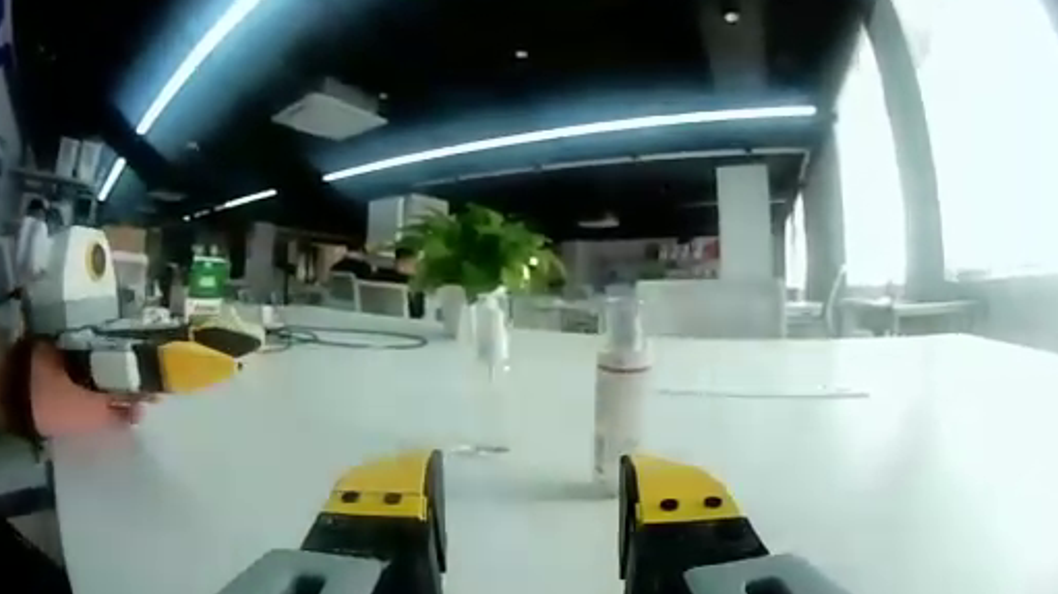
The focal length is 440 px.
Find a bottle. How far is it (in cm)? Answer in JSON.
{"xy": [622, 359], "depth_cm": 25.0}
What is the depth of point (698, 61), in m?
3.090
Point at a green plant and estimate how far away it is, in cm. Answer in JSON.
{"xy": [475, 249], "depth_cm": 93.8}
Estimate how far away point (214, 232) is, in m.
4.800
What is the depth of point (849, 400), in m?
0.389
